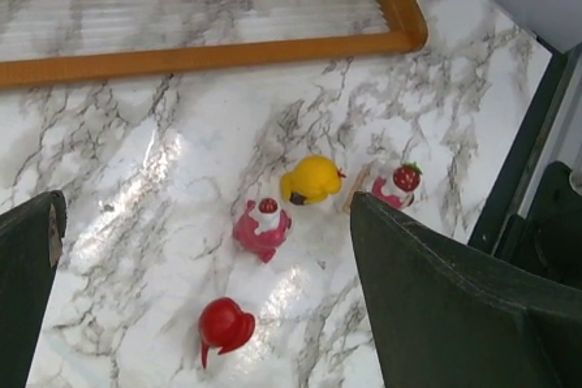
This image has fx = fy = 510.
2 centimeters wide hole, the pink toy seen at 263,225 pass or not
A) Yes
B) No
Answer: B
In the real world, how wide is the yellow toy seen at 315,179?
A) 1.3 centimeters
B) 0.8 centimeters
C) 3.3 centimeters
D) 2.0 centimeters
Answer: C
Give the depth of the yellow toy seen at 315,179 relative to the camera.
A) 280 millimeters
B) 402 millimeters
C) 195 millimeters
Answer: B
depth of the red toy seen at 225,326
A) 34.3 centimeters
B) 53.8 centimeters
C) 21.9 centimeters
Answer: A
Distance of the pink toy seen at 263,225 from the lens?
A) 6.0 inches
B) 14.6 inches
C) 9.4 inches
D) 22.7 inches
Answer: B
